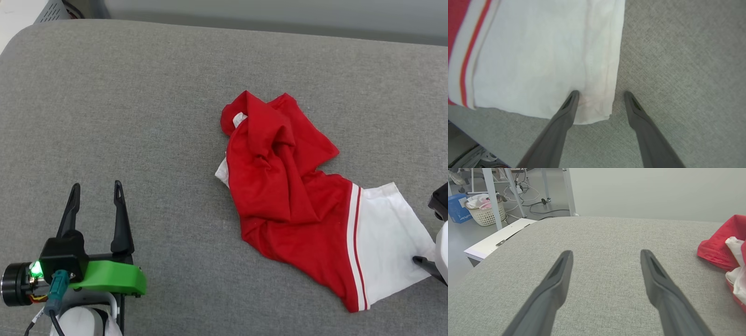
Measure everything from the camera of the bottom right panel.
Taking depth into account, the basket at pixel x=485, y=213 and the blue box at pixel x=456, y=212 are thirty-two centimetres apart.
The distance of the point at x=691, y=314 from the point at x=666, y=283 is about two centimetres.
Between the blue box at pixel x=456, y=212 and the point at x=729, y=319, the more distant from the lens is the blue box at pixel x=456, y=212.
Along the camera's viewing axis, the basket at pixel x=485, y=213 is one hundred twenty-one centimetres out.
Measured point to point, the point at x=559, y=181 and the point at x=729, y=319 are two hundred thirty centimetres apart.
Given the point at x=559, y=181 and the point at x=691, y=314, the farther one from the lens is the point at x=559, y=181.
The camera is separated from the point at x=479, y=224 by one hundred twenty-seven centimetres.
